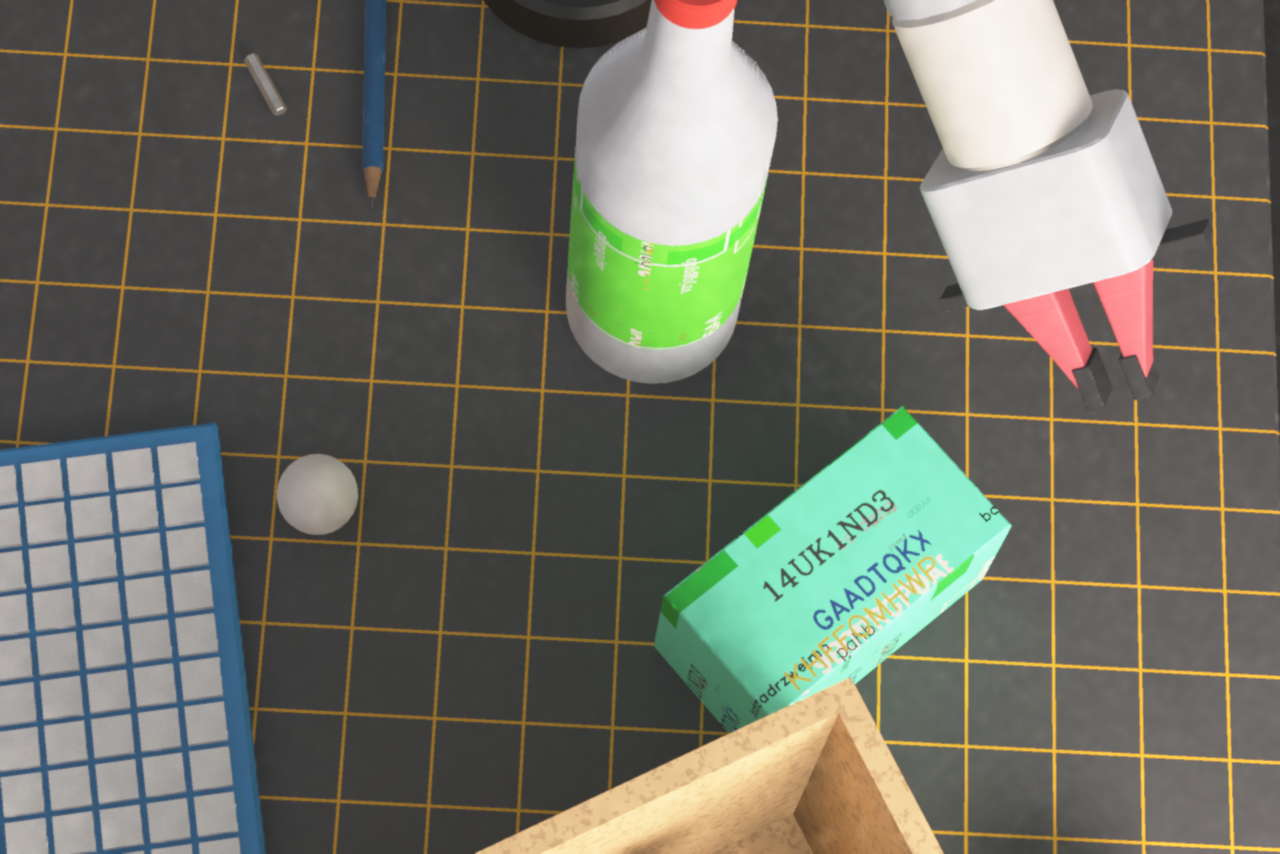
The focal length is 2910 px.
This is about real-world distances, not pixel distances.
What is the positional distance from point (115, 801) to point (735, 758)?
285 millimetres

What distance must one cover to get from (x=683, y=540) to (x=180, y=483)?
0.214 m

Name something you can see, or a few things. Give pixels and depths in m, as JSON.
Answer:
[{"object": "ball", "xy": [317, 494], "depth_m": 1.210}]

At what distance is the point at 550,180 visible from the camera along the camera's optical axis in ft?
4.267

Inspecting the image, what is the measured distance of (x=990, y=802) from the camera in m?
1.213

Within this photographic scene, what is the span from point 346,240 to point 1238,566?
41.4 cm

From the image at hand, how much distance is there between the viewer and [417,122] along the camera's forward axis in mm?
1307

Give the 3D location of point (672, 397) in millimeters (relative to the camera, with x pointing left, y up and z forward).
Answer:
(-14, 13, 1268)

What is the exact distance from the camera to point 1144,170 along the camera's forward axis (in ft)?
3.718

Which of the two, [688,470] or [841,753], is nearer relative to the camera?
[841,753]

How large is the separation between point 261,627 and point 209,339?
133 millimetres

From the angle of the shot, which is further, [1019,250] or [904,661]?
[904,661]

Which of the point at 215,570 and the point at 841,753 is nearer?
the point at 841,753

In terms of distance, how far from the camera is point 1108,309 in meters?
1.151

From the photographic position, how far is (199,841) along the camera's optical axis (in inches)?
46.35

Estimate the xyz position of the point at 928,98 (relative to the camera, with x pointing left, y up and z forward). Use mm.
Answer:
(-111, 126, 1121)

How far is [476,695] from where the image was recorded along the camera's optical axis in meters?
1.218

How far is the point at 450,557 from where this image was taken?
1.238 metres
